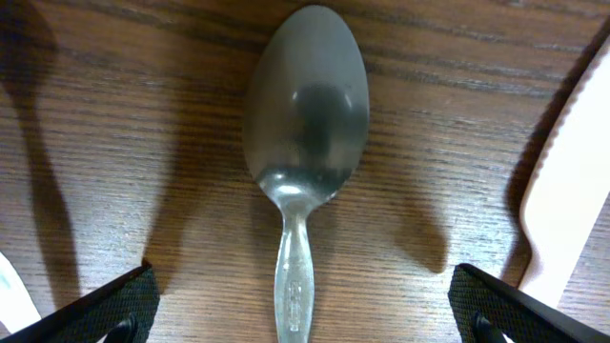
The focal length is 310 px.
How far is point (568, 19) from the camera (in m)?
0.07
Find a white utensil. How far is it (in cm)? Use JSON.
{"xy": [568, 187], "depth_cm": 8.5}
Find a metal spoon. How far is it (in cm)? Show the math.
Location: (306, 125)
Endpoints: (249, 170), (347, 178)
Span in pixels = sqrt((347 - 249)**2 + (178 - 170)**2) = 98 px
Real span ~ 2.3 cm
Depth = focal length * real span / span in pixels = 310 * 2.3 / 98 = 7.3 cm
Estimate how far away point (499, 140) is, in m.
0.08
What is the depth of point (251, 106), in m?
0.07
